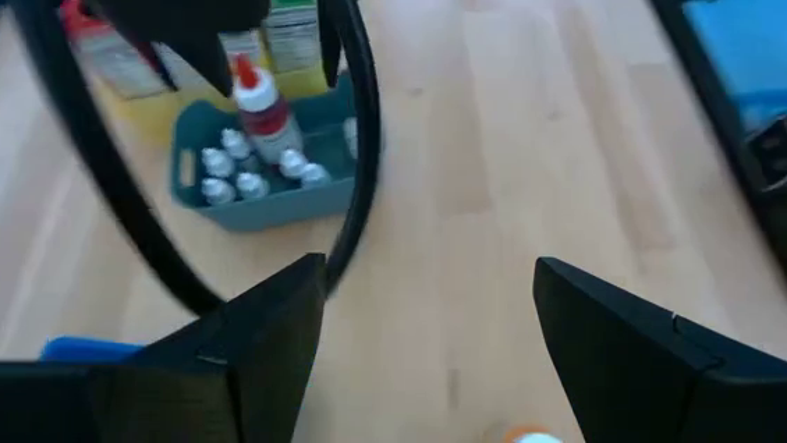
In the robot's view, is the red-capped bottle at pixel (263, 109) narrower than 7 cm? Write 1 for yes and 0 for no.
Answer:
1
Take the red-capped bottle at pixel (263, 109) as the reference point: in the frame, is the white label at pixel (291, 22) up or down from it?
Answer:
up
